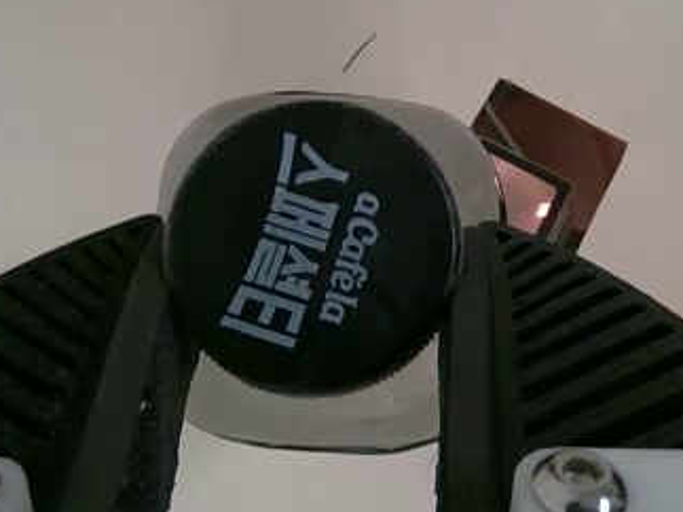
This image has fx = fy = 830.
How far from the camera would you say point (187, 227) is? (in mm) 109 mm
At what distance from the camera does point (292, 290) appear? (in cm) 10.8 cm
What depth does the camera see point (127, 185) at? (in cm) 33.2 cm
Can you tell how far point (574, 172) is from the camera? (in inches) 12.9 in
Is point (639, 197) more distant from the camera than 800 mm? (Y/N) N
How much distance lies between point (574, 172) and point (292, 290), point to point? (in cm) 24.6 cm
